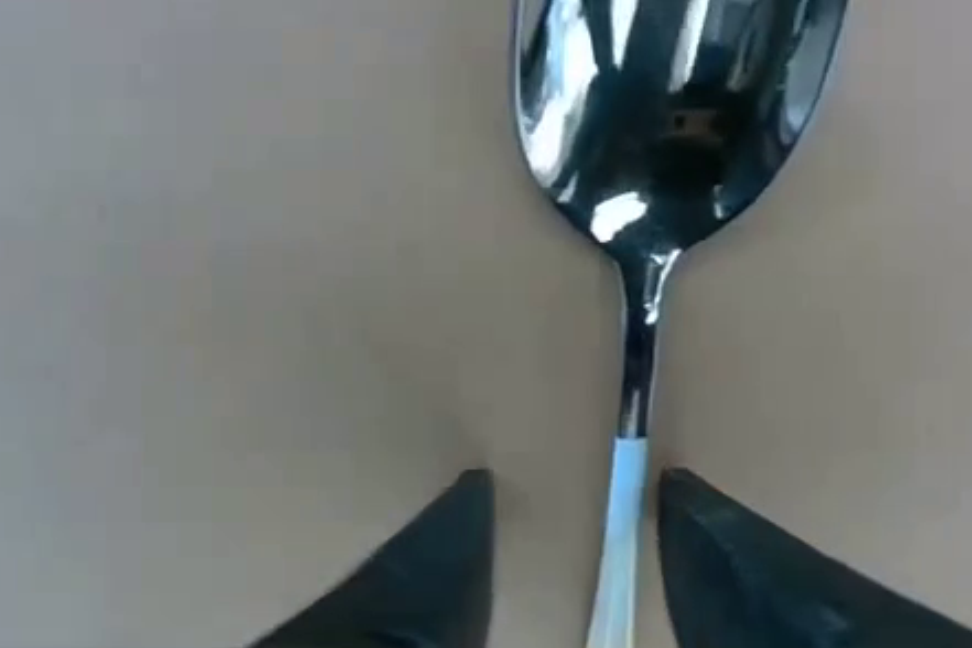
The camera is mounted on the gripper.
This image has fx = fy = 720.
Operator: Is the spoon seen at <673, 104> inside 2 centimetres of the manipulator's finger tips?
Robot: no
